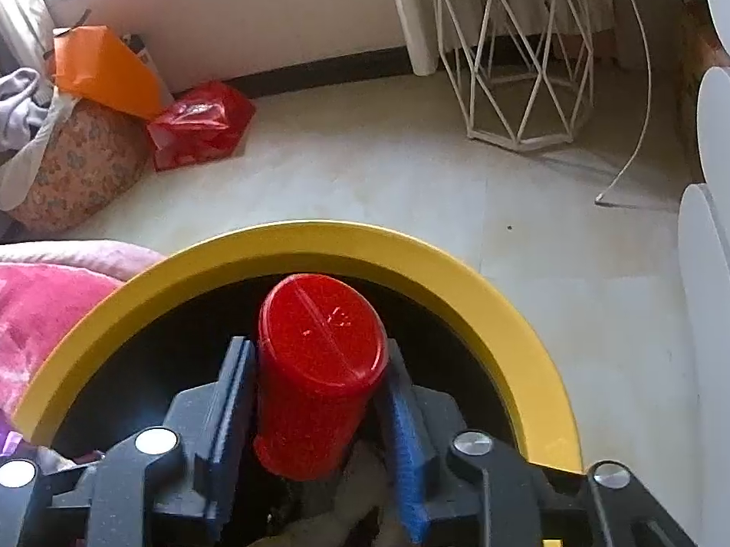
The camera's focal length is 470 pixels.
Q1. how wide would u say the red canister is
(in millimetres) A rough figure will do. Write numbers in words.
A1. Twenty-eight millimetres

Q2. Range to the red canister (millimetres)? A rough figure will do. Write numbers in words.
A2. Ninety-seven millimetres

